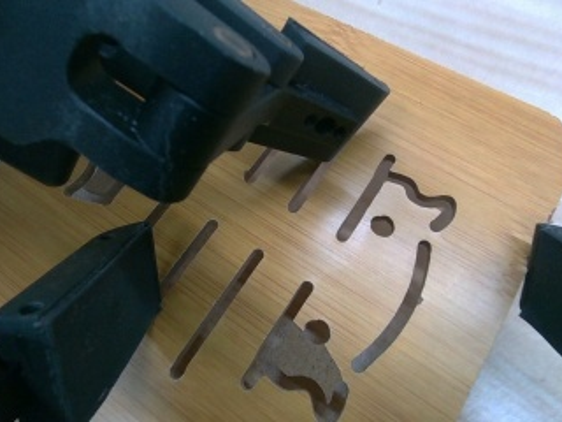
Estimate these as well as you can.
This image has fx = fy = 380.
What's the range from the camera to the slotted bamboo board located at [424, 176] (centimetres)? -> 9.0 cm
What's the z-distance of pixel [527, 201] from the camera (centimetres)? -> 8.4 cm
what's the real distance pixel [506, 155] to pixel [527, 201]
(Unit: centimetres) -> 1.2 cm
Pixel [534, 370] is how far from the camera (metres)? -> 0.109 m
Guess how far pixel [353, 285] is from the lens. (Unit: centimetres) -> 8.5 cm
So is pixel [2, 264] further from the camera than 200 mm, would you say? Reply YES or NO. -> NO
